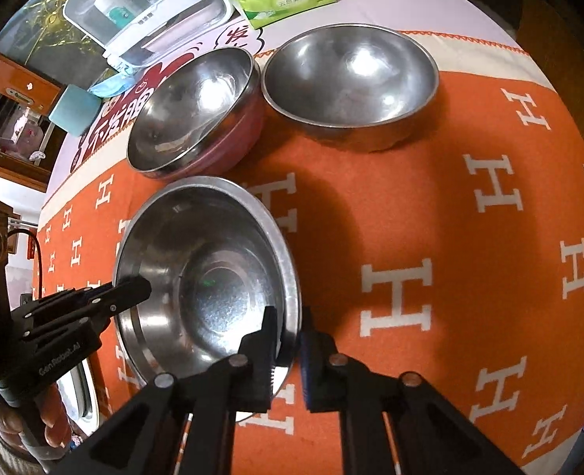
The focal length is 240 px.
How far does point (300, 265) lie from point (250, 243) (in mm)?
36

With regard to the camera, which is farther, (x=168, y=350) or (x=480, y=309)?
(x=168, y=350)

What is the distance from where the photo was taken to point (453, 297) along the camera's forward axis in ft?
0.400

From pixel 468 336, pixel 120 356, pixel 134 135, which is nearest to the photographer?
pixel 468 336

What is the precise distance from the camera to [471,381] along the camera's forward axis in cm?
10.3

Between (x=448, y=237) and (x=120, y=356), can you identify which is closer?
(x=448, y=237)

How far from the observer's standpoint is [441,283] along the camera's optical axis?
126mm

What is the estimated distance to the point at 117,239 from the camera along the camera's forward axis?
229mm

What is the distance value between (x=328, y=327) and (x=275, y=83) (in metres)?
0.161

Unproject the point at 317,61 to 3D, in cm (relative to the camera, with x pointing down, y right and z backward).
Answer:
(-12.6, 1.9, -13.7)

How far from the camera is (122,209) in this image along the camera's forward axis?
9.33 inches

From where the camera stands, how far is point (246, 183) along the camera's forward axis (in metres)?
0.184

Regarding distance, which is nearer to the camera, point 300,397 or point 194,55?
point 300,397

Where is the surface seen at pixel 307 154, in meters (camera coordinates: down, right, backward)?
(-0.062, 0.011, -0.173)

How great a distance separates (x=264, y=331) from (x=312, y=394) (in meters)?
0.039

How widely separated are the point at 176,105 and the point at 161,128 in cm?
2.4

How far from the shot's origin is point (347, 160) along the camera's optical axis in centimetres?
16.2

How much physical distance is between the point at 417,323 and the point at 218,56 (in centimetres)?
23.8

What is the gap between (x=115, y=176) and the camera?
0.855 ft

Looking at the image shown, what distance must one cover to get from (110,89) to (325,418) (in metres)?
0.639

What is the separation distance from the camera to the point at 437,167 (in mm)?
141

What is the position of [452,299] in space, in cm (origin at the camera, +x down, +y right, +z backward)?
(3.7, 10.1, -12.2)

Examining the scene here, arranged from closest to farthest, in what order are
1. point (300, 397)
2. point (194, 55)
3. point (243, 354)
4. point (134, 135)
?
1. point (243, 354)
2. point (300, 397)
3. point (134, 135)
4. point (194, 55)
